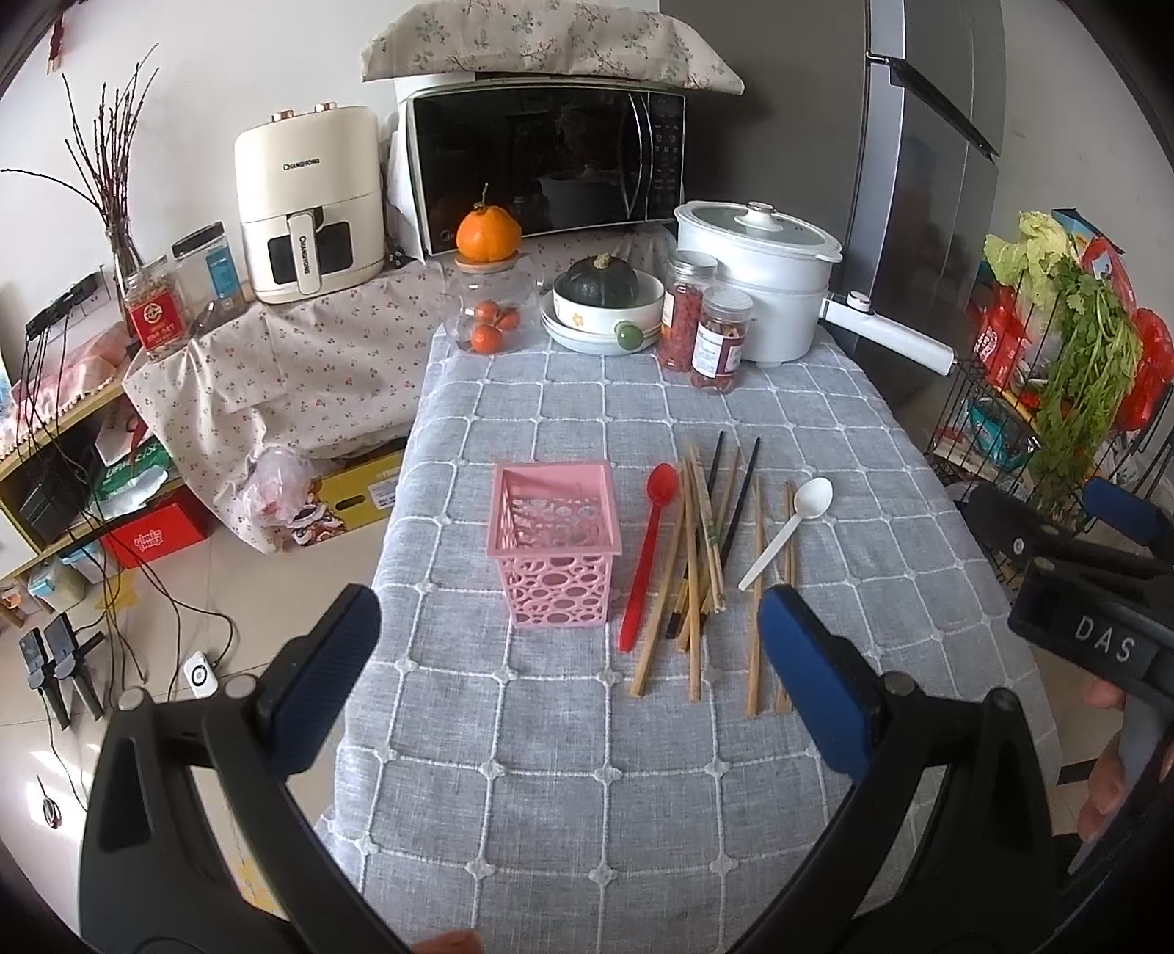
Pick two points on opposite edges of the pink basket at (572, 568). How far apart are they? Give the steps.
Physical size: about 11.4 cm
Opposite edges: (552, 464), (555, 625)
Size in pixels = sqrt((555 - 552)^2 + (625 - 464)^2) = 161 px
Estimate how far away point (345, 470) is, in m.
0.70
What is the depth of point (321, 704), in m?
0.07
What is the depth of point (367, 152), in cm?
49.9
